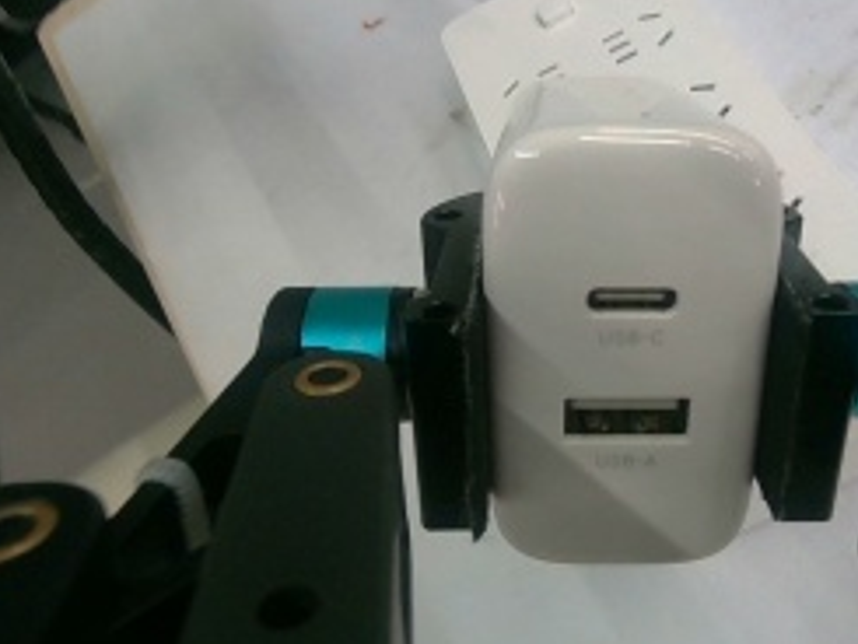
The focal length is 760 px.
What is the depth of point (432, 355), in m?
0.081
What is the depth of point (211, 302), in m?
0.305
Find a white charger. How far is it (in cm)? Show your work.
Pixel: (632, 218)
Edges: (488, 320), (768, 320)
Apparent size = 768 - 488 = 280 px
Physical size ~ 3.2 cm
Distance = focal length * physical size / apparent size = 760 * 3.2 / 280 = 8.7 cm
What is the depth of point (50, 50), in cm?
47.8
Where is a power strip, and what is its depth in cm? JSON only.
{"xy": [600, 19], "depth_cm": 27.0}
